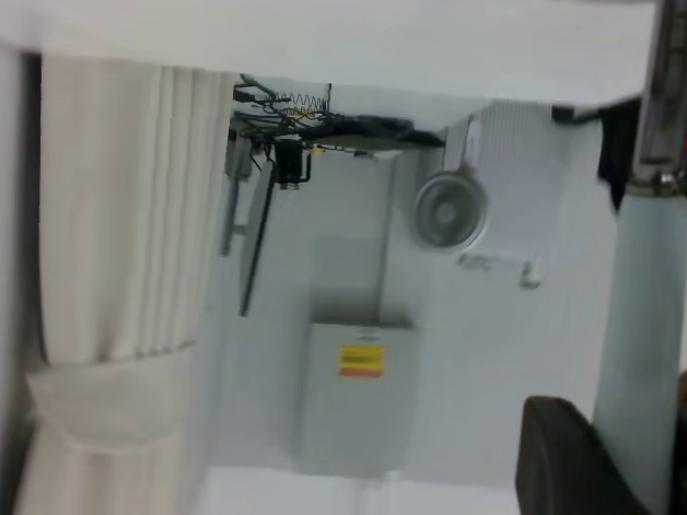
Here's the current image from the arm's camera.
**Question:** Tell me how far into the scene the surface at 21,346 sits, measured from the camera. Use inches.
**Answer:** ~28.8 in

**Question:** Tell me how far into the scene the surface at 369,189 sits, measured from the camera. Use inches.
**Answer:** ~117.0 in

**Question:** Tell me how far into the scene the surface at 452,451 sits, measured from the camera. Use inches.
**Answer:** ~127.5 in

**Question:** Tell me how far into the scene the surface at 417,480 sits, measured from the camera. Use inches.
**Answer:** ~128.9 in

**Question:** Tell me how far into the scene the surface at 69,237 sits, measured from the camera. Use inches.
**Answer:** ~26.1 in

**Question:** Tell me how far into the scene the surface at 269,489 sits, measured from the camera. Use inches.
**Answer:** ~129.1 in

